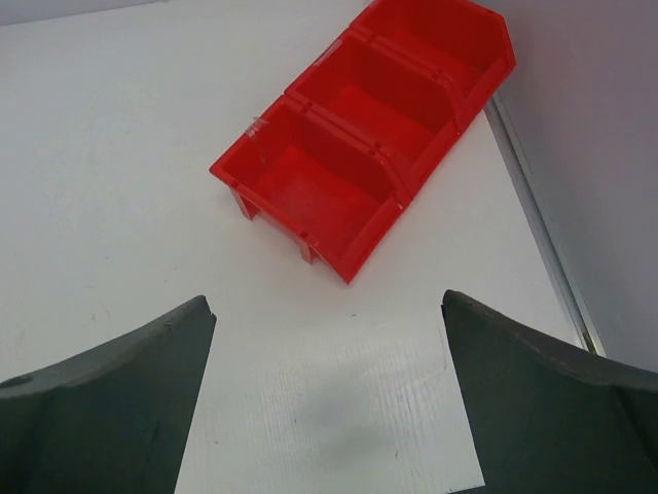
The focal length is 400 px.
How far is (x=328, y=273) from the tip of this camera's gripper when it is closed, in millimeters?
296

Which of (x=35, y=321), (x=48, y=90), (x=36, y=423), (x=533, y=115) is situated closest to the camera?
(x=36, y=423)

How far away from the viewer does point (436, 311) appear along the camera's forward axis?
16.91 inches

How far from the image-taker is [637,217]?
0.374m

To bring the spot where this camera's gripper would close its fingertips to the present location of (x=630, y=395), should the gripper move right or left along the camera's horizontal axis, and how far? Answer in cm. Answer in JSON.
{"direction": "right", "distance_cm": 4.5}

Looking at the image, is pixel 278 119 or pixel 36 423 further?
pixel 278 119

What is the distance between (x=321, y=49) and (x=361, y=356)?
417mm

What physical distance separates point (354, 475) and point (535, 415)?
1.128ft

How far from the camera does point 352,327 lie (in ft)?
1.395

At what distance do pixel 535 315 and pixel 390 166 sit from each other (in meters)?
0.222

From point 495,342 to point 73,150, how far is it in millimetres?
569

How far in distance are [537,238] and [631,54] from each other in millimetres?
194

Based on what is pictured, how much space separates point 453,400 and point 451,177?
255mm

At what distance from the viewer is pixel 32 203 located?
18.99 inches

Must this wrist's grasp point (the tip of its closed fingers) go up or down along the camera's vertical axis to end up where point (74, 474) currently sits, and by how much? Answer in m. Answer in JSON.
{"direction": "down", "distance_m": 0.022}

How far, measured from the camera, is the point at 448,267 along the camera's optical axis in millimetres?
446

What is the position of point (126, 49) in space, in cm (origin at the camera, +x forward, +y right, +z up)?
(56.4, -28.9, 28.8)

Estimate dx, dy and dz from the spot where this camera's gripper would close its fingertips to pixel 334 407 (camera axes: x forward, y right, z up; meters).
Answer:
(0.249, 0.006, -0.136)

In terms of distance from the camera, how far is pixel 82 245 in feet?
1.518

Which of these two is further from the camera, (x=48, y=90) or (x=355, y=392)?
(x=48, y=90)

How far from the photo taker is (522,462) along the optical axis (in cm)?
9.0

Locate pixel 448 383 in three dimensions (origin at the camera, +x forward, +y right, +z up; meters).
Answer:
(0.404, 0.120, -0.132)

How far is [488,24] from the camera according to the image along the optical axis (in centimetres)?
47.8

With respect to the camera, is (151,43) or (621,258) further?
(151,43)

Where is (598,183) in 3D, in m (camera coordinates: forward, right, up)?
(0.415, 0.281, 0.072)

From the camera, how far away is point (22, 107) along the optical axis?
53.3 cm

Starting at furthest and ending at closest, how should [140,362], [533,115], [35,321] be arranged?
1. [533,115]
2. [35,321]
3. [140,362]
